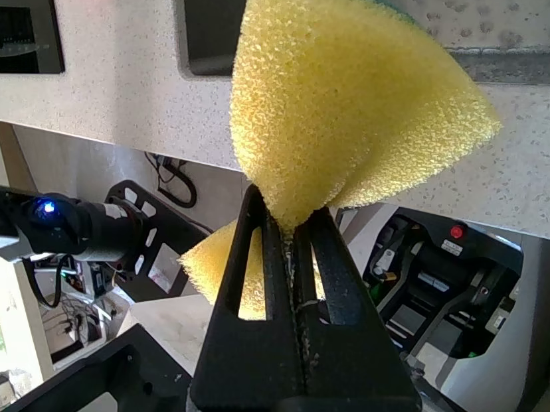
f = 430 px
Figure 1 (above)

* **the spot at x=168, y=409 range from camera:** 26.9 centimetres
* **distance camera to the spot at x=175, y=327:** 32.9 centimetres
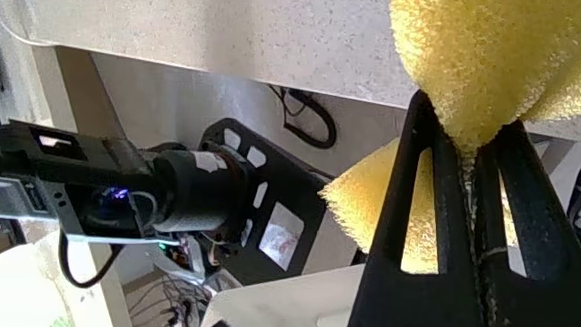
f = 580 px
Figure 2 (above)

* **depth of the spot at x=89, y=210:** 56.5 centimetres
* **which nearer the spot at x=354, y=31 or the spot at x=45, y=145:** the spot at x=354, y=31
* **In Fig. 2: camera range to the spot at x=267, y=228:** 65.5 centimetres
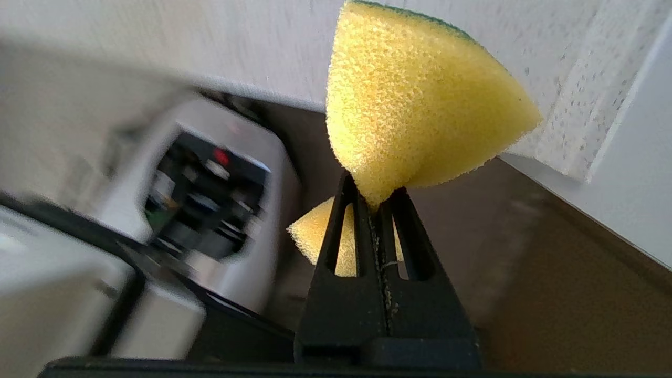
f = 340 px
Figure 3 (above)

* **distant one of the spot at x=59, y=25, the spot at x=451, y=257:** the spot at x=451, y=257
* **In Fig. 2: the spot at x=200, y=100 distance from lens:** 259.4 centimetres
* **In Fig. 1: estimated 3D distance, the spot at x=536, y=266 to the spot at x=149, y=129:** 78.5 centimetres
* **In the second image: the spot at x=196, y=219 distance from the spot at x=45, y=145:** 16.9 centimetres
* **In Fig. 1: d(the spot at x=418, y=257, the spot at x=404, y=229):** 7.4 centimetres
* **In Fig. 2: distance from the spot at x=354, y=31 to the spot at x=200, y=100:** 218.8 centimetres
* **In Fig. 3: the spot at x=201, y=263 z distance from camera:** 109.4 centimetres
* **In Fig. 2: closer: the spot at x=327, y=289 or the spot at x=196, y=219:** the spot at x=327, y=289
